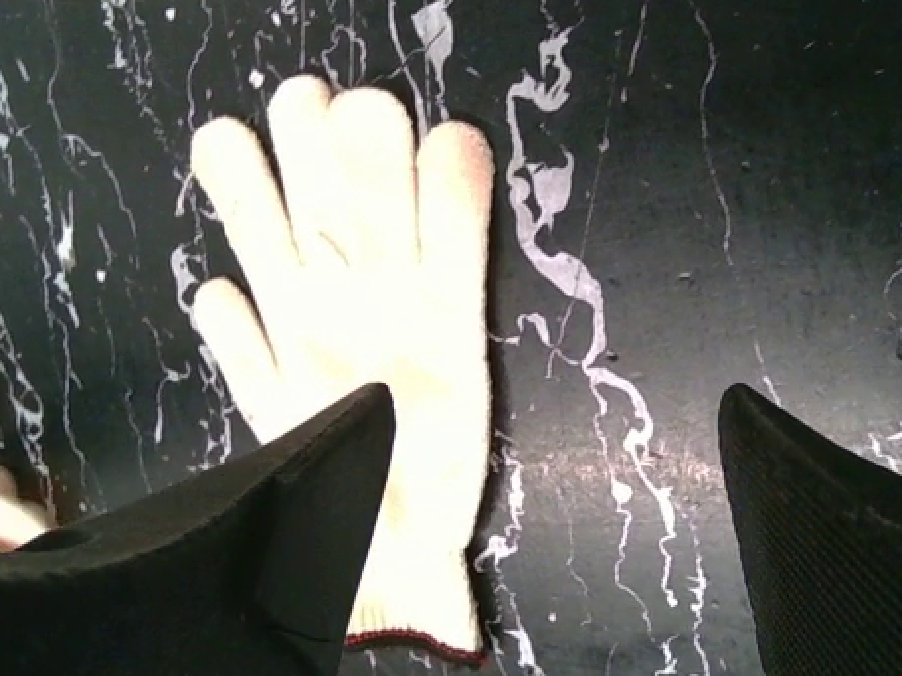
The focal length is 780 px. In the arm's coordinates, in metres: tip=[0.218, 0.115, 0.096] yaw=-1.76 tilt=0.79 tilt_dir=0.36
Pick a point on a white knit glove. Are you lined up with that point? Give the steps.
White knit glove: at (362, 269)
Where the gripper would land if it went straight down: (699, 313)
Offset right in the image ≈ -0.117 m
Offset up in the image ≈ 0.004 m
Image right, in the arm's axes = (cos(yaw), sin(yaw)) = (cos(-1.76), sin(-1.76)) = (-0.188, -0.982)
Image up, in the arm's axes = (-sin(yaw), cos(yaw)) = (0.982, -0.188)
Move = offset right · image right + offset up · image up = -0.117 · (-0.188, -0.982) + 0.004 · (0.982, -0.188) = (0.026, 0.114) m
Goal = tip + move = (0.218, 0.115) + (0.026, 0.114) = (0.244, 0.229) m
Length of the move = √(0.026² + 0.114²) = 0.117 m
Lined up (within 0.02 m)? 0.117 ≥ 0.02, so no
